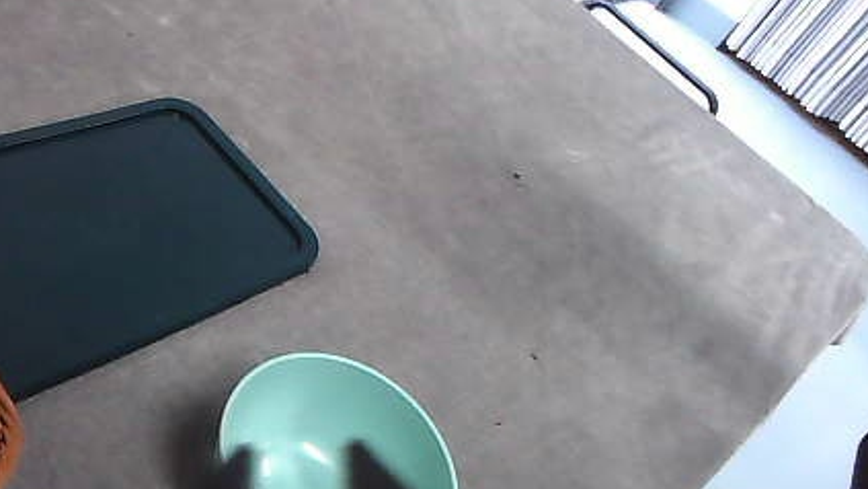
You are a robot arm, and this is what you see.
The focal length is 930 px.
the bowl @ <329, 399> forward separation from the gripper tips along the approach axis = 31.9 cm
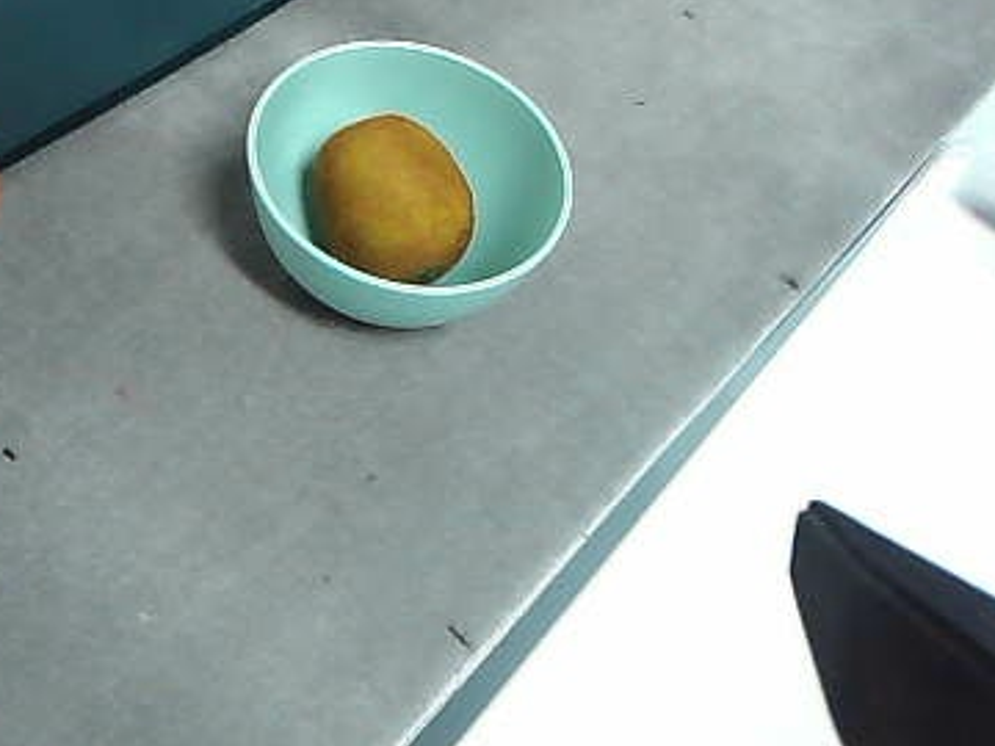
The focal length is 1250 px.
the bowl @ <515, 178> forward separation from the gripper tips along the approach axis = 36.1 cm
